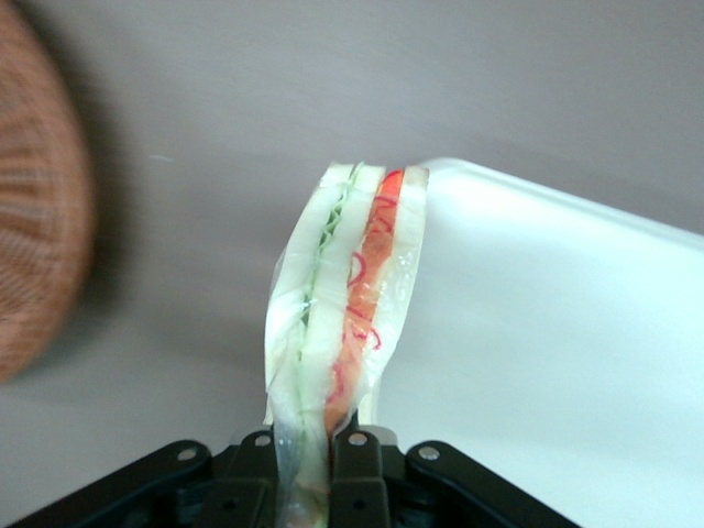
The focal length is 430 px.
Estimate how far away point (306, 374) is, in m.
0.127
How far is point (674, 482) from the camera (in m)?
0.304
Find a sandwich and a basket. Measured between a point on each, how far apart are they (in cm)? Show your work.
Sandwich: at (347, 297), depth ≈ 13.8 cm
Basket: at (39, 242), depth ≈ 24.8 cm
Difference in the image plane ≈ 18.4 cm
Depth difference = 24.8 - 13.8 = 11.0 cm
Distance = sqrt(difference in the image plane^2 + depth difference^2) = sqrt(18.4^2 + 11.0^2) = 21.4 cm
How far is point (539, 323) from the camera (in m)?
0.284
